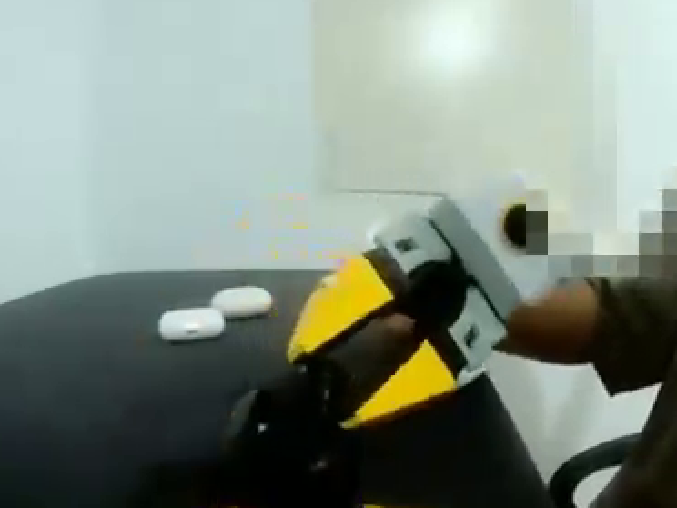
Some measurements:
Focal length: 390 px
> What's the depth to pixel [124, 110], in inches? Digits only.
28
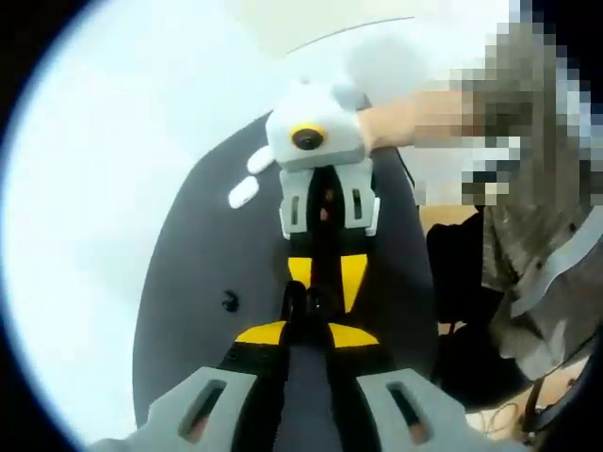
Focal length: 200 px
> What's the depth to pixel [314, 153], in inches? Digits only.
6
